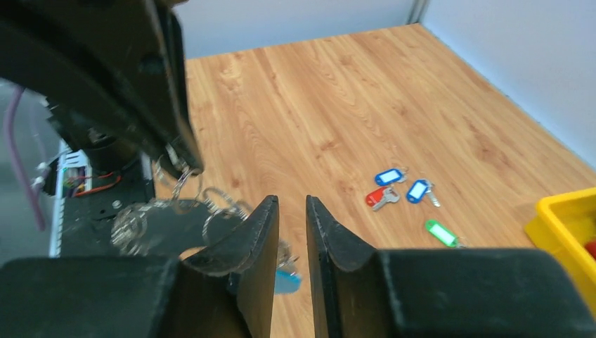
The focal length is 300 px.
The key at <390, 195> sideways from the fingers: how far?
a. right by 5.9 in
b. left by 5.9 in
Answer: a.
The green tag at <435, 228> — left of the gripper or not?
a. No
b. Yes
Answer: a.
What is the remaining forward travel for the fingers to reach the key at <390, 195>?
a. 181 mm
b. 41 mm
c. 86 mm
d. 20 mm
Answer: a.
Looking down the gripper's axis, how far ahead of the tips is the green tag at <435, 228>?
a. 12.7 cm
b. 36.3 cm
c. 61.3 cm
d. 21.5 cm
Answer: a.
